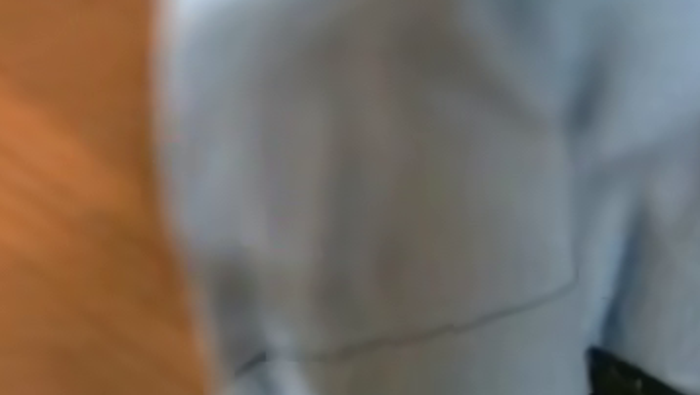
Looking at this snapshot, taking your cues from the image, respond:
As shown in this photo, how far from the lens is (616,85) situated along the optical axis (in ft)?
0.346

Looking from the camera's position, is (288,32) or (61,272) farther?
(61,272)

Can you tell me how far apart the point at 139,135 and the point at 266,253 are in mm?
39

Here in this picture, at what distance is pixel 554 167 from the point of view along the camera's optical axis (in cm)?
10.8

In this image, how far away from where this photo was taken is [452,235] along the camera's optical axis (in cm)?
11.3

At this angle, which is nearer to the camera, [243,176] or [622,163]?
[622,163]

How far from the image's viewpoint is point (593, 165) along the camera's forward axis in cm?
10.6

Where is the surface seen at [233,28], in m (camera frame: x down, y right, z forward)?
(-0.034, -0.023, 0.124)

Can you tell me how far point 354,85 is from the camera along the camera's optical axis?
0.117m

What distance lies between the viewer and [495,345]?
110 millimetres

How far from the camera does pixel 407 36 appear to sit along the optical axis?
113 millimetres

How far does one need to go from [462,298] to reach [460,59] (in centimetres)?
4.1

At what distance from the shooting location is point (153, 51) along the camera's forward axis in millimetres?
131

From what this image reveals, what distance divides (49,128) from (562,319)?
0.114m

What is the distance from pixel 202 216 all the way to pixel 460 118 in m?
0.055

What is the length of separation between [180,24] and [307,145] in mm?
39

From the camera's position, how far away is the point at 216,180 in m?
0.128

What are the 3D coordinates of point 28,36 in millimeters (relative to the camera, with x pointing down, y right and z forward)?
(-39, -77, 142)

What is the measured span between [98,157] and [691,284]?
0.375 feet

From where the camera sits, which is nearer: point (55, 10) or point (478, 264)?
point (478, 264)

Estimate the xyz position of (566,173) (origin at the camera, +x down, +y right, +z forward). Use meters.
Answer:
(-0.004, 0.034, 0.108)
